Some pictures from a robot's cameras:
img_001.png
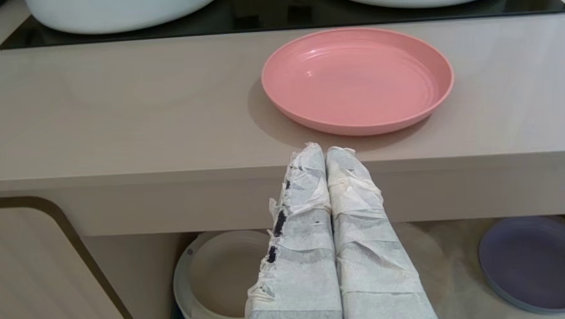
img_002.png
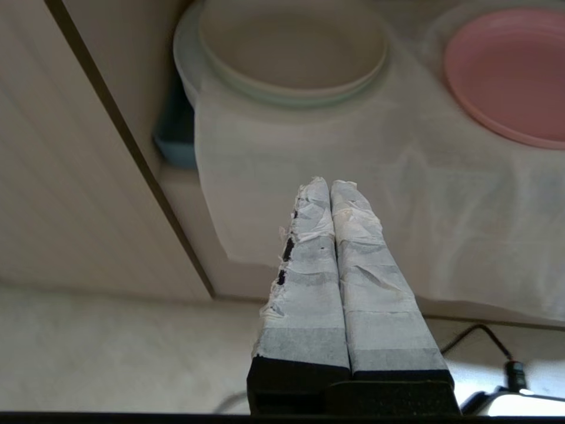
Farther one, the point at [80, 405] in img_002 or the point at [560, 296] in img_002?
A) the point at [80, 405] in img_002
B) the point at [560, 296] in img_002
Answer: A) the point at [80, 405] in img_002
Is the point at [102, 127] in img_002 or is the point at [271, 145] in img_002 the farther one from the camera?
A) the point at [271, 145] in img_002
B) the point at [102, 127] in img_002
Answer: A) the point at [271, 145] in img_002
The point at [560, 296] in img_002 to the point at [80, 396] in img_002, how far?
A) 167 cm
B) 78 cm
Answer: B) 78 cm
